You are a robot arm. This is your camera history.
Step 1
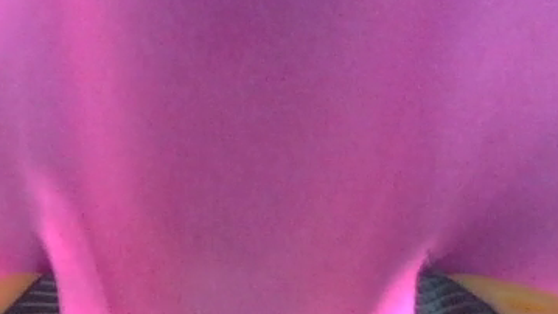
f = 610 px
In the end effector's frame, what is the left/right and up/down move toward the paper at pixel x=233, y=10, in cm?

It needs 0.2 cm to the left and 4.6 cm up.

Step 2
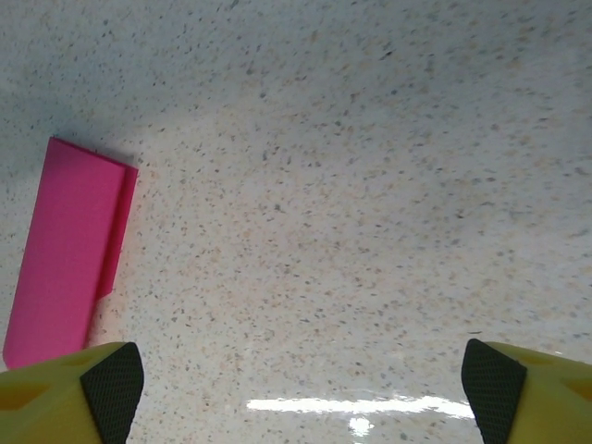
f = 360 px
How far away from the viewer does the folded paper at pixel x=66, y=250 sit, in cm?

Around 27.6 cm.

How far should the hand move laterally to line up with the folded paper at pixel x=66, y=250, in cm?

17.9 cm to the left, roughly.

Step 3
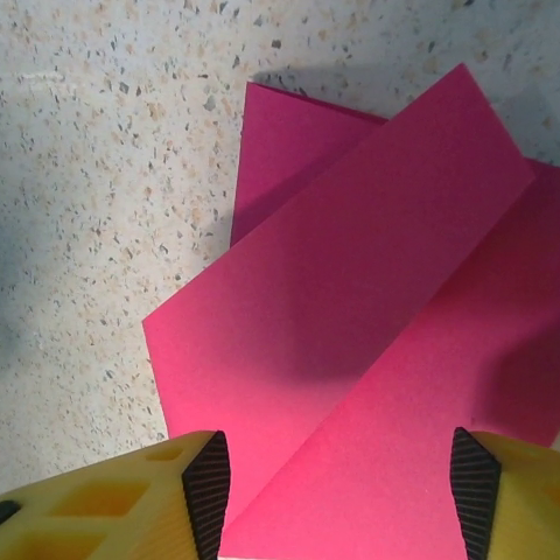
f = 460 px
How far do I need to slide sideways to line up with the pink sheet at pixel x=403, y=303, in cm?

1.2 cm to the right.

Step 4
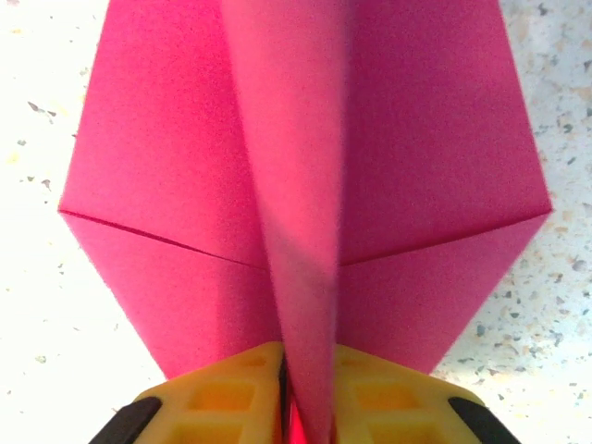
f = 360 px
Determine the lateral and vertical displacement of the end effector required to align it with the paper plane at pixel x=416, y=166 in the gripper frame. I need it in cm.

About 2.5 cm to the right and 4.9 cm up.

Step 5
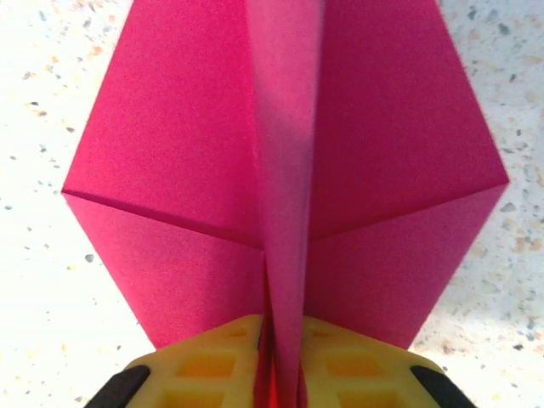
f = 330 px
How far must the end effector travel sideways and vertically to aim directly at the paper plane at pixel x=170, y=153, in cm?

2.6 cm to the left and 4.8 cm up, roughly.

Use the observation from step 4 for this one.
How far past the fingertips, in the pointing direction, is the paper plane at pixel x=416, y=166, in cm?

Something like 0.8 cm.

